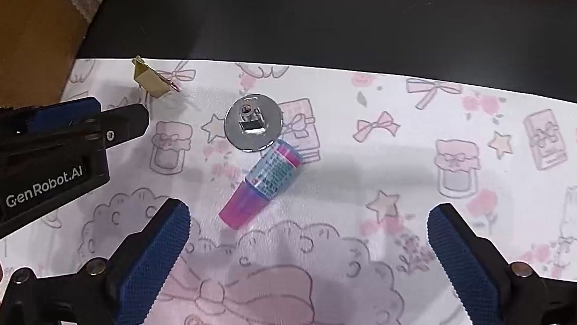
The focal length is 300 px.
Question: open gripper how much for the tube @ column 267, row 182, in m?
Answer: 0.020 meters

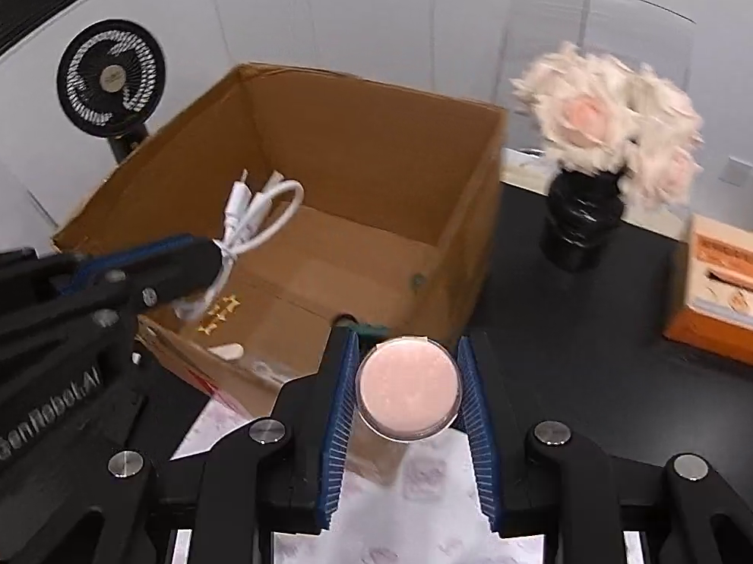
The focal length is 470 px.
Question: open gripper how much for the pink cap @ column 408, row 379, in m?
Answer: 0.022 meters

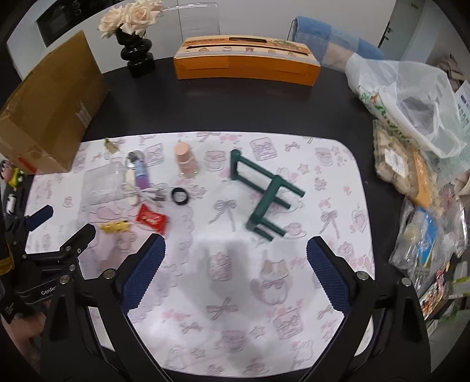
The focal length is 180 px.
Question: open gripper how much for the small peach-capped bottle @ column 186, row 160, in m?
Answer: 0.025 meters

